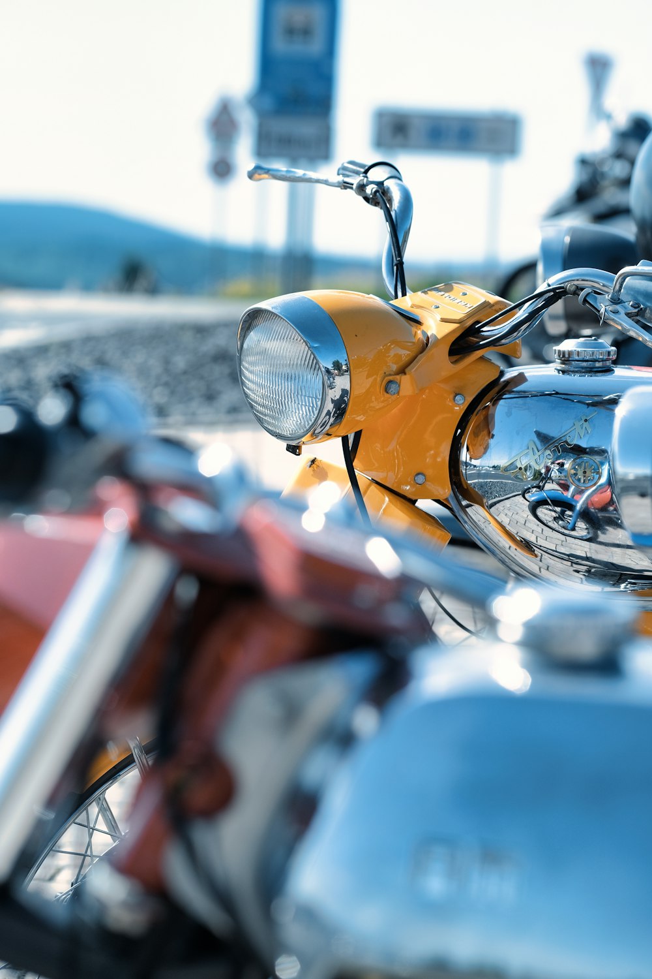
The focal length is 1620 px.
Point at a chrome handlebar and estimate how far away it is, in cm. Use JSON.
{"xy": [364, 189], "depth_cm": 216.1}
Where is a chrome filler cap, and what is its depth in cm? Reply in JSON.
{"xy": [585, 356], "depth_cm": 191.9}
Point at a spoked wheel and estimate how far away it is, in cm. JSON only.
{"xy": [89, 829], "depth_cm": 180.8}
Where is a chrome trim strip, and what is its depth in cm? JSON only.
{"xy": [320, 348], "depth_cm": 177.0}
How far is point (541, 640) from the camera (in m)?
1.19
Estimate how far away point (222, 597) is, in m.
1.29
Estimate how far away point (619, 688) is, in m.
1.17
